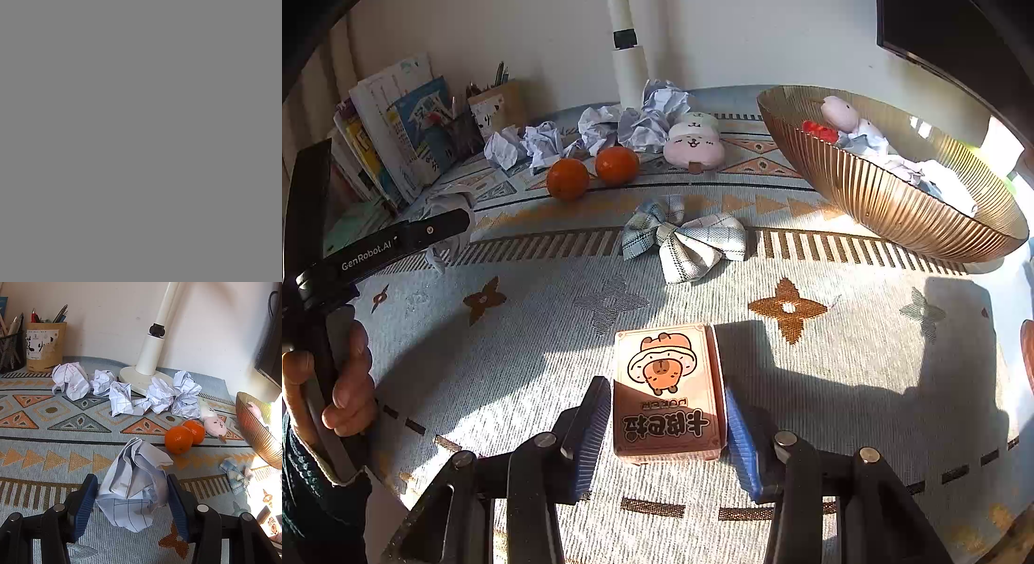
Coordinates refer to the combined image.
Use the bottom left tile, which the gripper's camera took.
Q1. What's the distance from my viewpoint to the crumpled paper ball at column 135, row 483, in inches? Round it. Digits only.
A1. 4

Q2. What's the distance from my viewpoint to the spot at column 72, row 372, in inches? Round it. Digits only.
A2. 9

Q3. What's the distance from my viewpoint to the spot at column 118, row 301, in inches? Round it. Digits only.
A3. 12

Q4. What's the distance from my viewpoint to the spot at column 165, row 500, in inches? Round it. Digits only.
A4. 4

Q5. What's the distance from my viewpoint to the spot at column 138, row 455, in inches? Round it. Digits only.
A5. 4

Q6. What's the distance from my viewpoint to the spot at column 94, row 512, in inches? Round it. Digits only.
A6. 5

